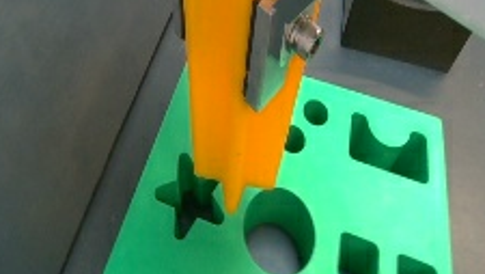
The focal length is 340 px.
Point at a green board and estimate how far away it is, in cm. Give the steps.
Position in the image: (358, 197)
Edge pixels: (119, 235), (449, 235)
Apparent size = 449 - 119 = 330 px
Actual size ≈ 24.1 cm
Depth = focal length × actual size / apparent size = 340 × 24.1 / 330 = 24.8 cm
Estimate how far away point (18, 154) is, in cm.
27.5
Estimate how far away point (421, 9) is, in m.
0.344
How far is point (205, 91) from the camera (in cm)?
15.2
